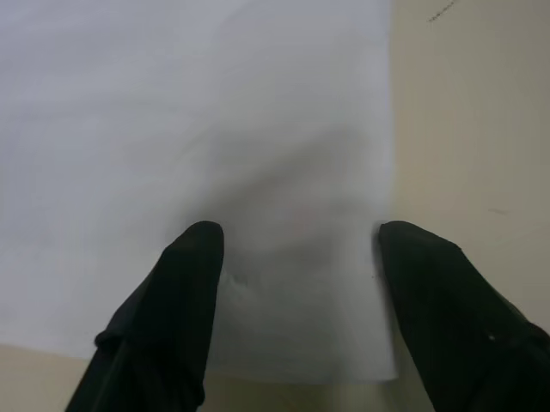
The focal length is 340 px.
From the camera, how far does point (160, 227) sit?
0.361 feet

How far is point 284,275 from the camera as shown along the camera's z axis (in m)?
0.098

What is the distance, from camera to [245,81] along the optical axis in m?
0.117

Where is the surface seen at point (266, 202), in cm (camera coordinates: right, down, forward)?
(-0.3, -0.2, 10.6)

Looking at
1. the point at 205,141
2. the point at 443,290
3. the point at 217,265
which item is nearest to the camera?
the point at 443,290

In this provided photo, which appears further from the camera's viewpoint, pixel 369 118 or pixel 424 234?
pixel 369 118

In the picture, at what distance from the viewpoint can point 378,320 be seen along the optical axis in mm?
92

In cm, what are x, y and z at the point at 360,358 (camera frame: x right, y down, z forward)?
(2.3, 4.1, 9.0)

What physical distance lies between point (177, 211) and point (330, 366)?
0.215 feet

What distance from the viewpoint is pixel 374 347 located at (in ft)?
0.296

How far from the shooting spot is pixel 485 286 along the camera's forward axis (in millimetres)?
64

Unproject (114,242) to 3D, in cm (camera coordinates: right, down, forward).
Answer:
(-5.3, 1.2, 11.1)

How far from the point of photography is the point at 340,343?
91 mm

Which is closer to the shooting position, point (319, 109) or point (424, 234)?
point (424, 234)

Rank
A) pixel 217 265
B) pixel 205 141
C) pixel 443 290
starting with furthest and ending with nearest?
pixel 205 141 > pixel 217 265 > pixel 443 290

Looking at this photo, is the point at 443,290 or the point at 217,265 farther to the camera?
the point at 217,265

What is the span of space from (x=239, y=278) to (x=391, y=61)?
0.086 meters

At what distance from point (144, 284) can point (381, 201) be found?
0.069 metres

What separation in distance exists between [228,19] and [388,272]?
0.340 ft

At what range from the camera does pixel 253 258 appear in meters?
0.101

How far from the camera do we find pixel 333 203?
0.102 meters

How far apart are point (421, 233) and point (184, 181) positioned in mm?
74

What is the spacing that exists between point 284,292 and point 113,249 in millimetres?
59
